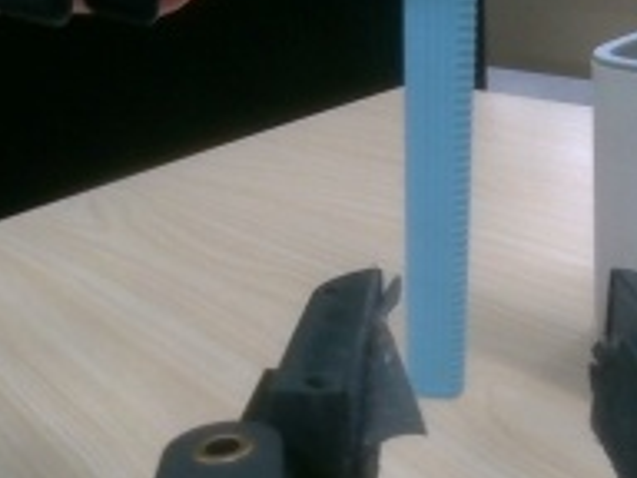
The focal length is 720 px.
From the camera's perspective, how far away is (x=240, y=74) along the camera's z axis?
1.254 m

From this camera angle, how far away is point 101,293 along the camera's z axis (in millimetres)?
379

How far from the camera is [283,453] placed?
0.069m

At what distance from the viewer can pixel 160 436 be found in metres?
0.269

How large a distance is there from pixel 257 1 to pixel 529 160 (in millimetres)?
902

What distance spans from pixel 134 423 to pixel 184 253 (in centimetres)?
14.3

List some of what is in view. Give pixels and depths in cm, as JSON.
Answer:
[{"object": "toothbrush", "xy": [442, 160], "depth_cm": 12.8}]

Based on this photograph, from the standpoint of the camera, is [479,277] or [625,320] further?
[479,277]

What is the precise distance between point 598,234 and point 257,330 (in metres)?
0.153

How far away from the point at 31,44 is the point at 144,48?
172 millimetres

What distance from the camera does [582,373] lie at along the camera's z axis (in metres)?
0.257

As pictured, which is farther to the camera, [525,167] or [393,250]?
[525,167]

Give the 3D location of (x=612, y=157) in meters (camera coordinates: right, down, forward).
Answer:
(0.100, -0.028, 0.235)

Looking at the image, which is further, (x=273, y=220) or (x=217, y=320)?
(x=273, y=220)

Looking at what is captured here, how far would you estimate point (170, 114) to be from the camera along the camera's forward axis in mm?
1160

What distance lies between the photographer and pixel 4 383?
1.047ft

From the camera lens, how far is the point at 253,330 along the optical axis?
32.5 cm

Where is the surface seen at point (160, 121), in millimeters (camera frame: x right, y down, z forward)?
(-230, -176, 1146)
